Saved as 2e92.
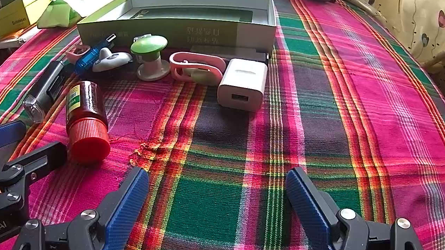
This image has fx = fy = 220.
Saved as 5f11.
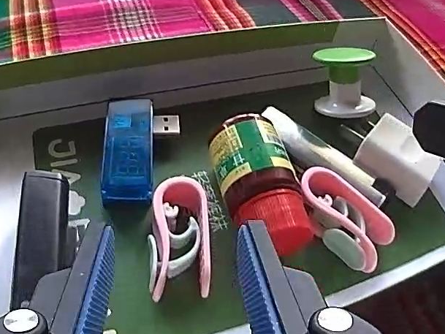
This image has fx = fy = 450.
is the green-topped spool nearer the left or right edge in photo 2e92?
Left
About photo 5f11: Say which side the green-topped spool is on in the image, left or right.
Right
